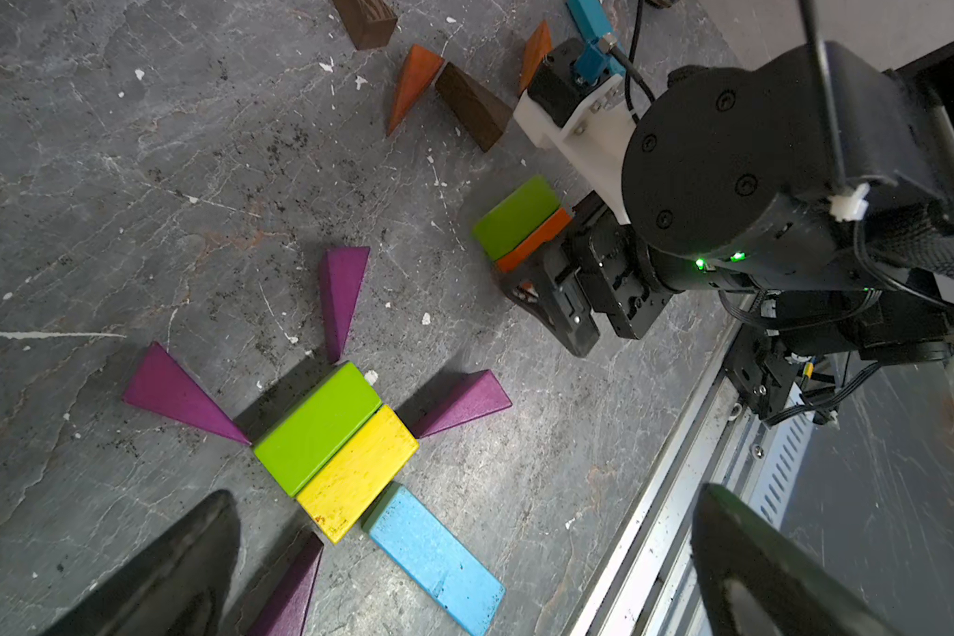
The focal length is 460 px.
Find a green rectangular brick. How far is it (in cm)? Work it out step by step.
Position in the image: (338, 407)
Opposite edges: (296, 404), (339, 449)
Size in the image = √((339 - 296)² + (449 - 404)²) = 62 px
Actual size ≈ 3.0 cm
Distance from the camera = focal length × actual size / size in the image = 460 × 3.0 / 62 = 22.3 cm
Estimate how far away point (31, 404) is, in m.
0.21
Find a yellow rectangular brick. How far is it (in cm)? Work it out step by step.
Position in the image: (338, 495)
Opposite edges: (337, 452), (379, 492)
Size in the image = √((379 - 337)² + (492 - 452)²) = 58 px
Actual size ≈ 2.9 cm
Distance from the camera = focal length × actual size / size in the image = 460 × 2.9 / 58 = 23.0 cm
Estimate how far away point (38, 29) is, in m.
0.25
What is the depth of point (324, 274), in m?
0.26
